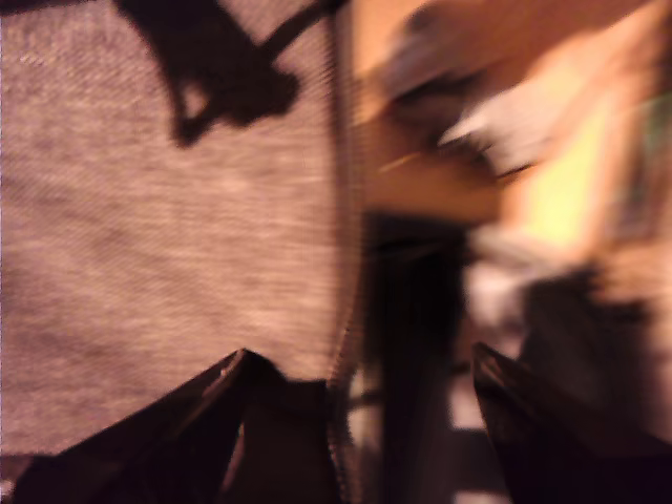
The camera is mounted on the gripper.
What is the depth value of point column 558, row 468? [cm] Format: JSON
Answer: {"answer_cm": 8.9}
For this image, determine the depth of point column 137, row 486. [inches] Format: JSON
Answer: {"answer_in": 3.1}
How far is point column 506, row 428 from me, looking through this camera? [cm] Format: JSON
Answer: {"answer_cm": 11.0}
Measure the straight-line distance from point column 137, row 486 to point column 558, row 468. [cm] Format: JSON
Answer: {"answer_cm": 7.5}
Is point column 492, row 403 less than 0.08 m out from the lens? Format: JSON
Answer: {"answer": false}
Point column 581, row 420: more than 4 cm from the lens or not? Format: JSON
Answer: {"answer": true}
